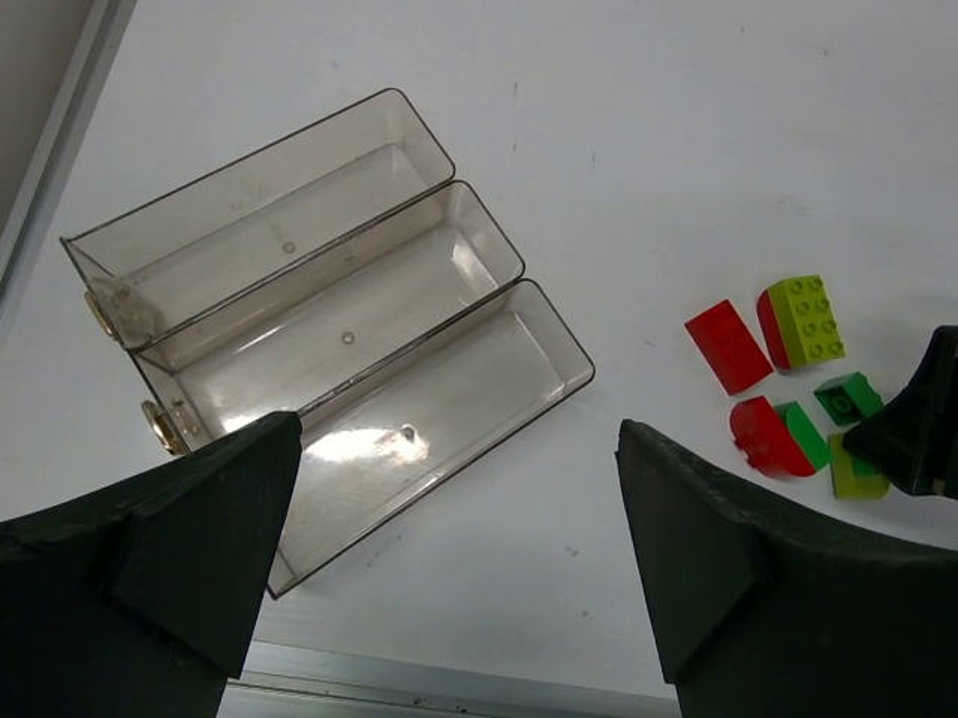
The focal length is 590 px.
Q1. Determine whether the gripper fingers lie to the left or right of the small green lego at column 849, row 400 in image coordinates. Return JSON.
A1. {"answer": "left"}

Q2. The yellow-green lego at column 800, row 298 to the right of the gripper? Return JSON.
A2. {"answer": true}

